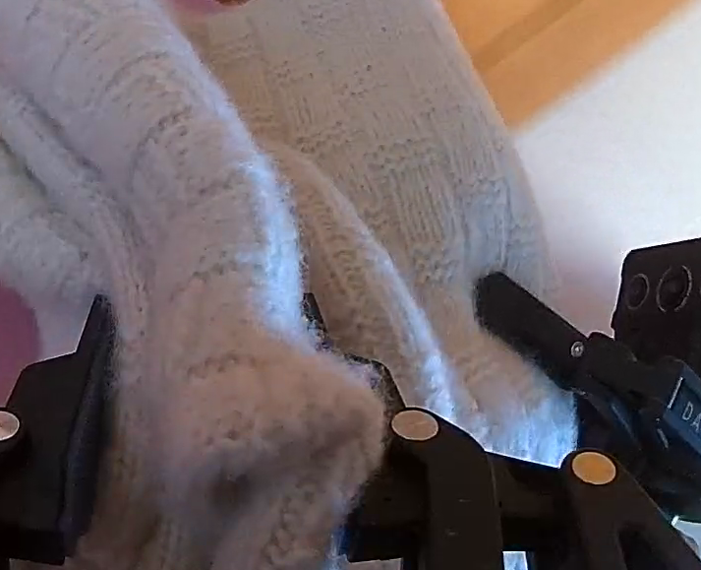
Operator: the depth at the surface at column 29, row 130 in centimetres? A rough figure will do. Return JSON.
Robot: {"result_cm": 11}
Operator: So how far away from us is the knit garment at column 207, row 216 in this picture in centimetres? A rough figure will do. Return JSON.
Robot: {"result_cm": 10}
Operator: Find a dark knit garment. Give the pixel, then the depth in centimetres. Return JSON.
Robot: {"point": null, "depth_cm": null}
